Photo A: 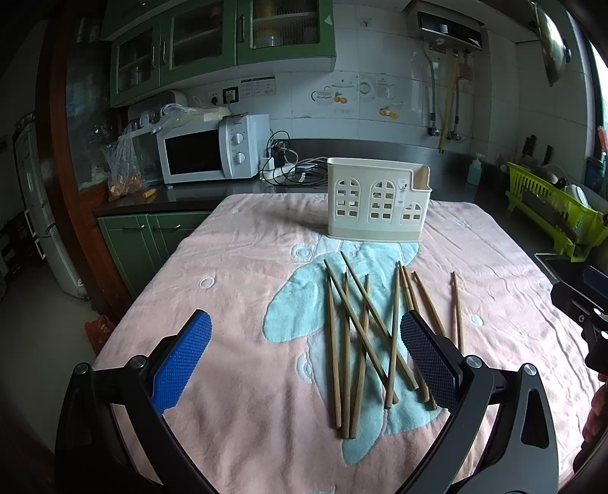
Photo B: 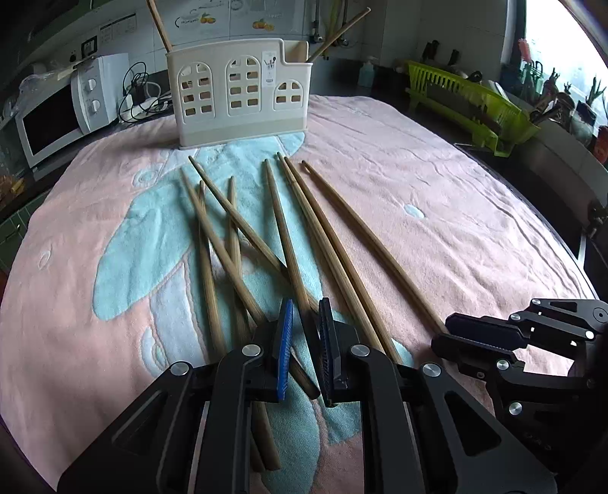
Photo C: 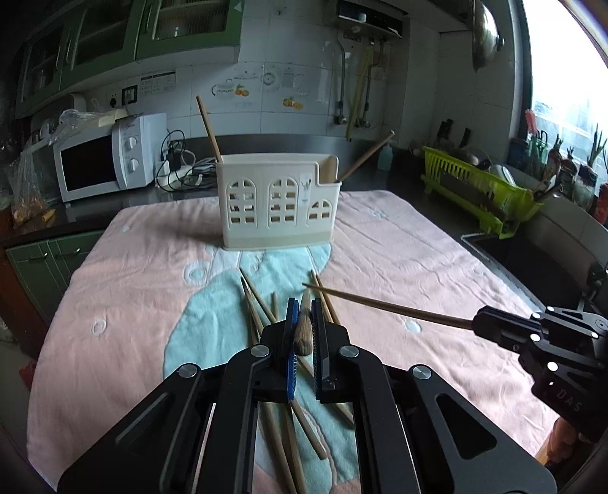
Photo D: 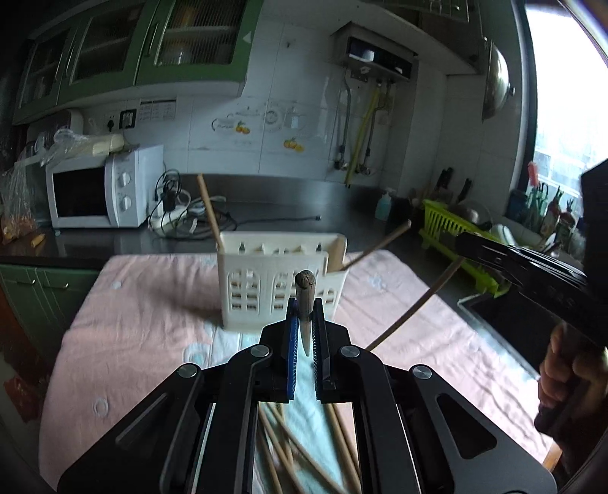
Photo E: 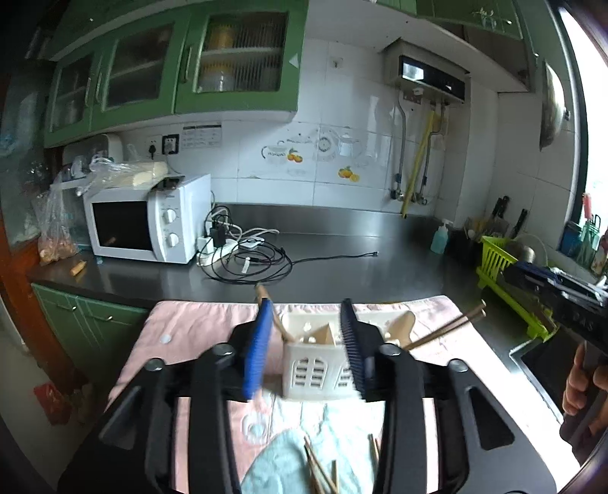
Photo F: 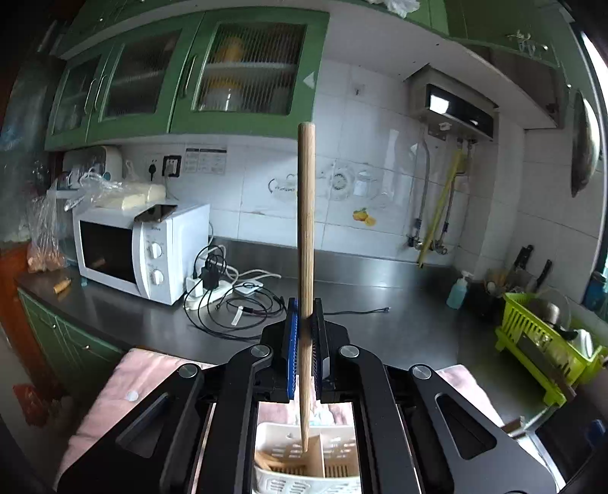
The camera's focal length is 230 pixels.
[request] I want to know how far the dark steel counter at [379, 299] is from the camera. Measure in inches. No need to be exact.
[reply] 33in from the camera.
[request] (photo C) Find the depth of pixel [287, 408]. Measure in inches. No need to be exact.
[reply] Its depth is about 7in.
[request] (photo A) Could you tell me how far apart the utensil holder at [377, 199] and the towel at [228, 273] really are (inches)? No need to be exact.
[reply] About 11in apart.
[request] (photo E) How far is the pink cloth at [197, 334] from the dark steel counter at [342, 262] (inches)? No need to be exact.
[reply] Just about 21in.
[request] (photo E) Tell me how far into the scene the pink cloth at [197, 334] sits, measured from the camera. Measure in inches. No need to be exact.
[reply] Close to 16in.
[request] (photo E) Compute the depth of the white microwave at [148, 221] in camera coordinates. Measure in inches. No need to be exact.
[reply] The camera is 23in from the white microwave at [148, 221].
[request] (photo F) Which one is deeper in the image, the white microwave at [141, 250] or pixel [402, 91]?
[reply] That's pixel [402, 91].
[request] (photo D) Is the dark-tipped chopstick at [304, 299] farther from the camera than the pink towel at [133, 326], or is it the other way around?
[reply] The pink towel is the more distant one.
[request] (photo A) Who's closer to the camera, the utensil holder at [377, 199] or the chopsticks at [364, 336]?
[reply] Going with the chopsticks.
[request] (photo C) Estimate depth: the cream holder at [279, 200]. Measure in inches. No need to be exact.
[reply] Roughly 14in from the viewpoint.
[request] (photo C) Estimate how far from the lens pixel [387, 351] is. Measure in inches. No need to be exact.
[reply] 9in from the camera.
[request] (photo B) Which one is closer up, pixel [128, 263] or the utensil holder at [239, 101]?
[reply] Pixel [128, 263] is the nearer one.
